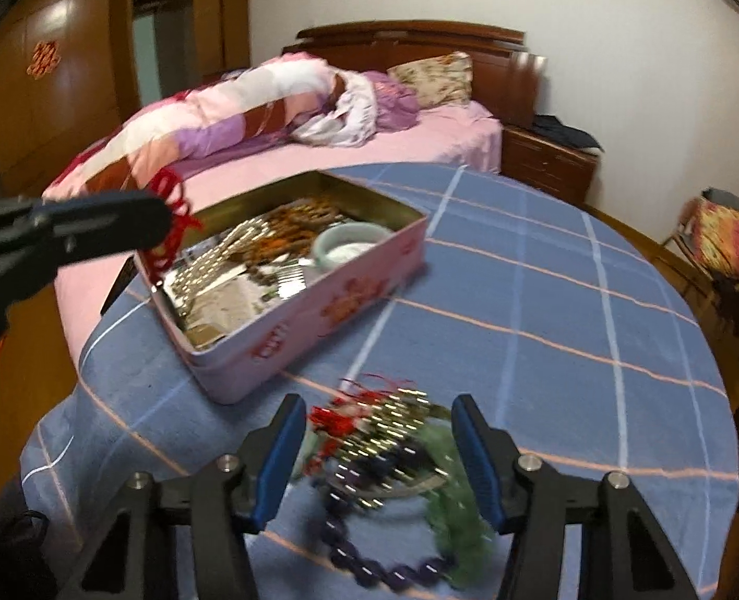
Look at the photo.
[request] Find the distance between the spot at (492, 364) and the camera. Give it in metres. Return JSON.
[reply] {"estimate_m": 0.191}
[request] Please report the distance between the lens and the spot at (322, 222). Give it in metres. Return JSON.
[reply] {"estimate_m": 0.270}
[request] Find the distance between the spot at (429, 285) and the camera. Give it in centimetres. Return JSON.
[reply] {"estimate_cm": 24.6}
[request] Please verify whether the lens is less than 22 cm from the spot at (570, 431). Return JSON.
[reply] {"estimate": true}
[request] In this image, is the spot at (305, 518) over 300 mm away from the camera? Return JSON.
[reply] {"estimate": false}
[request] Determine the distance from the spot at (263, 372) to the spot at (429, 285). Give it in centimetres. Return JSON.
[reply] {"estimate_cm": 14.0}
